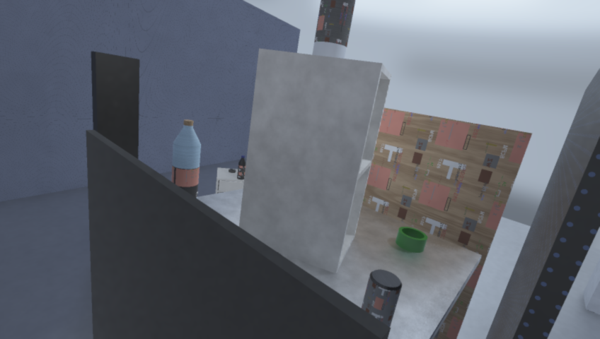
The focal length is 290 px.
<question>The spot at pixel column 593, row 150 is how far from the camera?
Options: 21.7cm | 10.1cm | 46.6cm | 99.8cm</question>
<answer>21.7cm</answer>
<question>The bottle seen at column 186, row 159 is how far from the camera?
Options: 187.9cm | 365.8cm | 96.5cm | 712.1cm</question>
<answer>96.5cm</answer>
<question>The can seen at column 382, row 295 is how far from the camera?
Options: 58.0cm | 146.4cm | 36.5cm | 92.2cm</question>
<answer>58.0cm</answer>
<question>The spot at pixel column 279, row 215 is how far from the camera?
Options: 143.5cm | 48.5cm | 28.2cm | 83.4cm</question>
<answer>83.4cm</answer>
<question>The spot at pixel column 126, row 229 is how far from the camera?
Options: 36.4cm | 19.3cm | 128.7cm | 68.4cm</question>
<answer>68.4cm</answer>
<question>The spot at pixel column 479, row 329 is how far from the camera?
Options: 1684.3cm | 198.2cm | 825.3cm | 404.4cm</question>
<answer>198.2cm</answer>
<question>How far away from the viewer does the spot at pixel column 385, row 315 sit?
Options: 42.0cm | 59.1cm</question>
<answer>59.1cm</answer>
